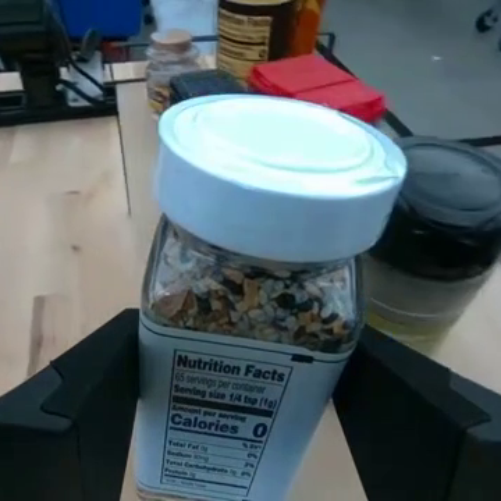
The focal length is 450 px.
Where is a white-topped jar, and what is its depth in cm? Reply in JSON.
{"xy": [280, 174], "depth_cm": 6.9}
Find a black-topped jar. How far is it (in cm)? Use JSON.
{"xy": [462, 208], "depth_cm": 11.5}
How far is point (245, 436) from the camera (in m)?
0.098
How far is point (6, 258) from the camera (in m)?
0.458
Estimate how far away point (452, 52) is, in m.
2.659
